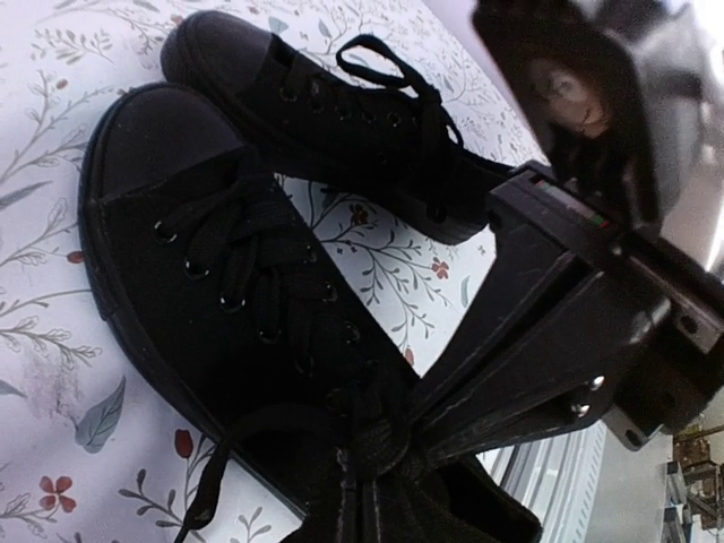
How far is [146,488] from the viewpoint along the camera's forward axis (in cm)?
11.0

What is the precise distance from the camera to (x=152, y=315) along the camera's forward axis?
0.368 feet

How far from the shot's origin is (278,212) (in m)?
0.14

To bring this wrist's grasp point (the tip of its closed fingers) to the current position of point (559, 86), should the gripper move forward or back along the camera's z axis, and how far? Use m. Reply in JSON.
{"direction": "back", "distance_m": 0.040}

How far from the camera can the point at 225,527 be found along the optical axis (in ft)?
0.40

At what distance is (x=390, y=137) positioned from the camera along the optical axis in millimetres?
207

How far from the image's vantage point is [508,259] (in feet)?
0.34

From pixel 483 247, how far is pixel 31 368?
1.050ft

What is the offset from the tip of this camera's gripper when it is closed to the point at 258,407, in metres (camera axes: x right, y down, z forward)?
(-0.033, -0.006, 0.024)

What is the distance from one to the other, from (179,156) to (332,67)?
0.21 meters

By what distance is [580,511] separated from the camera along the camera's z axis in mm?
269

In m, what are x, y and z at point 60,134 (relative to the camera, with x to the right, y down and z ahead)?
(-0.139, -0.062, 0.135)

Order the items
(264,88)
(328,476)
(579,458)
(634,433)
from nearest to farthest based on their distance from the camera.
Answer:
(328,476), (634,433), (264,88), (579,458)

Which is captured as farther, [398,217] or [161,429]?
[398,217]

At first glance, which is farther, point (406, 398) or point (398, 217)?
point (398, 217)

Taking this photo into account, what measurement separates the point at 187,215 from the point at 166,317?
34 millimetres

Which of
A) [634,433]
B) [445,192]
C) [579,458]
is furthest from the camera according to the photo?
[579,458]

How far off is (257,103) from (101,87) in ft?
0.29

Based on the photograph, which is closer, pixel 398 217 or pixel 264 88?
pixel 264 88

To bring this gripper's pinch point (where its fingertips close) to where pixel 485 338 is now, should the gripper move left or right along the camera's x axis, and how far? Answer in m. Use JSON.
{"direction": "right", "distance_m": 0.033}

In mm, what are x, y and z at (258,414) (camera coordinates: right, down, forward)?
(-32, 47, 115)

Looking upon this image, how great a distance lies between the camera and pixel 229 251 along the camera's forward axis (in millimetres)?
124

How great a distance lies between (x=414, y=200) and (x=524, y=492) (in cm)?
22.5

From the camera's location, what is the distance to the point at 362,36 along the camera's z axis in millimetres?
210

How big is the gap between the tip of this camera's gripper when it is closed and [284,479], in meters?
0.04

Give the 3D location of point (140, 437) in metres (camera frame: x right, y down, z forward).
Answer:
(-0.080, 0.063, 0.118)

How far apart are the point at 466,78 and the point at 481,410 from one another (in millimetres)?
536
